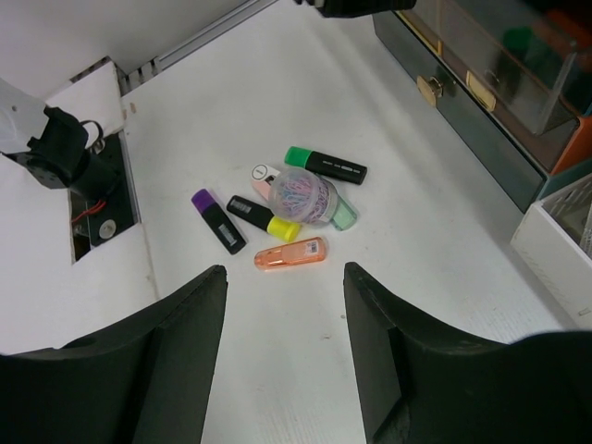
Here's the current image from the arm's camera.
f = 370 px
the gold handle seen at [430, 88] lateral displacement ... right 6 inches
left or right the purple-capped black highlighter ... left
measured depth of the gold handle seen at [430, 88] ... 15 inches
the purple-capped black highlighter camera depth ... 18 inches
